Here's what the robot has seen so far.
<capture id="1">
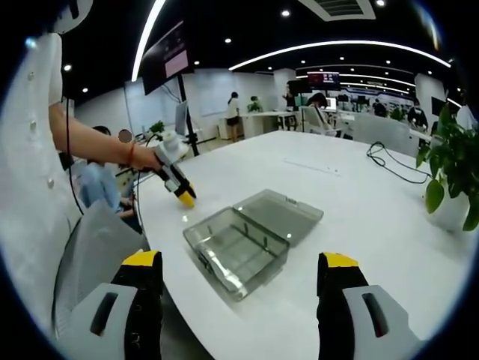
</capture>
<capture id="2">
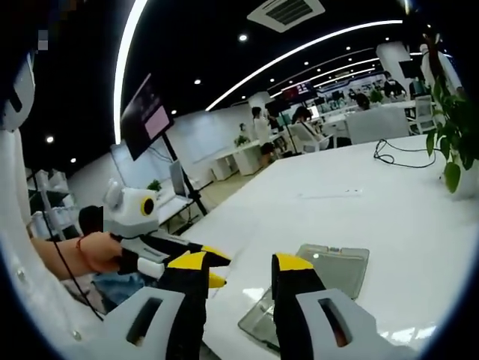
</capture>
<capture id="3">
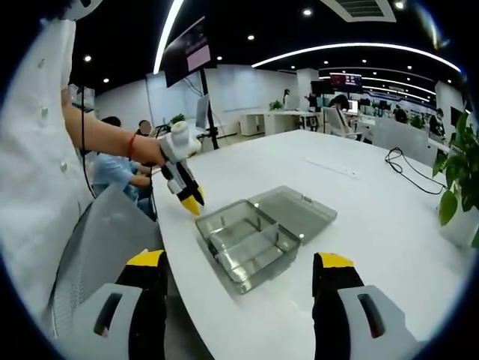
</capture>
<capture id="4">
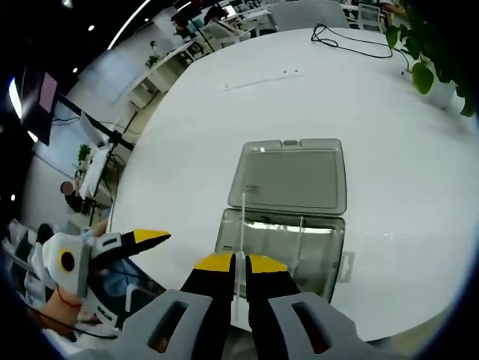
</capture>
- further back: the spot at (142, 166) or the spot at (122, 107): The spot at (122, 107).
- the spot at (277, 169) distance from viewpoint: 0.24 metres.
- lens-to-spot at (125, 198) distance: 0.47 metres.
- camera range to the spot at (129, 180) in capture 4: 0.51 metres.
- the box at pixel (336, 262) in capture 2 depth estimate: 0.24 metres.
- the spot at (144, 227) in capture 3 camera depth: 0.31 metres.
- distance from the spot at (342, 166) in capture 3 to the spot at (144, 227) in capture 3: 0.67 metres.
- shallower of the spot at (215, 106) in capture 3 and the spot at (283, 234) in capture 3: The spot at (283, 234) in capture 3.
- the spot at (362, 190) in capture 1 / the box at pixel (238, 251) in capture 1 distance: 0.39 metres.
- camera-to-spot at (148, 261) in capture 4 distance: 0.31 metres.
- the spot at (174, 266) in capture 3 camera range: 0.24 metres.
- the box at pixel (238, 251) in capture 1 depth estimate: 0.27 metres.
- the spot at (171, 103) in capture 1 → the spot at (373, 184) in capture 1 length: 5.32 metres.
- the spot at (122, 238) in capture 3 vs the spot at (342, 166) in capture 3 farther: The spot at (342, 166) in capture 3.
